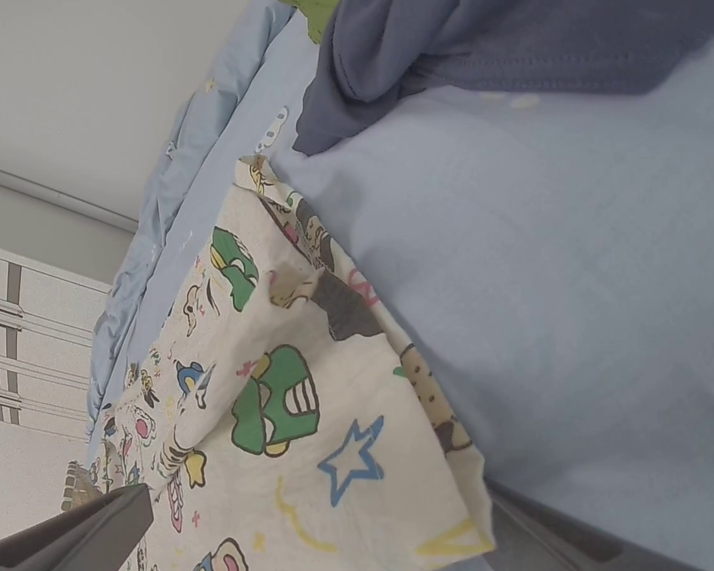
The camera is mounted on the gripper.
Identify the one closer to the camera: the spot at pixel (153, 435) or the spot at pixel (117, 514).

the spot at pixel (117, 514)

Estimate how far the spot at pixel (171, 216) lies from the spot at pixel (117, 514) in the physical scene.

approximately 663 mm

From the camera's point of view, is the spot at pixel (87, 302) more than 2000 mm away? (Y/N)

N

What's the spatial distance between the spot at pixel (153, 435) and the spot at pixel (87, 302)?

approximately 1370 mm

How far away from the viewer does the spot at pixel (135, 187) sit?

approximately 1408 mm

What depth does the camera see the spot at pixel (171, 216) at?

approximately 598 mm

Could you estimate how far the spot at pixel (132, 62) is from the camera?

approximately 1078 mm

